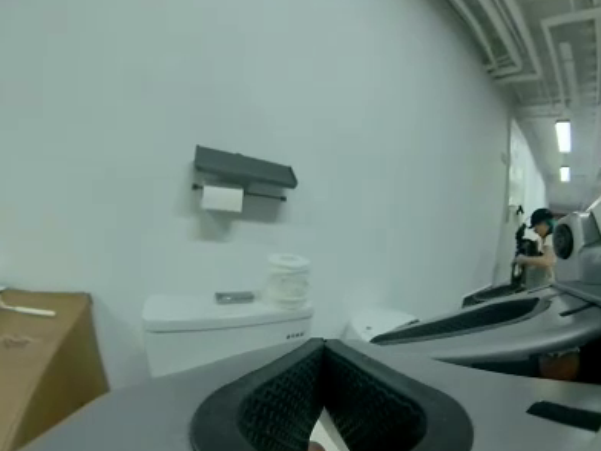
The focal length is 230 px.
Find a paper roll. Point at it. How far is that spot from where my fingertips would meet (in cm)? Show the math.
Where the fingertips would meet: at (334, 333), depth ≈ 11.0 cm
Paper roll: at (226, 200), depth ≈ 58.2 cm
Ahead = object depth - fingertip depth = 58.2 - 11.0 = 47.2 cm
Right of the fingertips ≈ -25.1 cm
Down from the fingertips ≈ -12.3 cm
Straight-line distance = √(ahead² + right² + down²) = √(47.2² + (-25.1)² + (-12.3)²) = 54.9 cm
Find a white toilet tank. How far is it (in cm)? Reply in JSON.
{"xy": [187, 333], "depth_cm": 37.1}
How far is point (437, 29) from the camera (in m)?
1.193
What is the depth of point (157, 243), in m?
0.558
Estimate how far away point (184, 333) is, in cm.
36.9
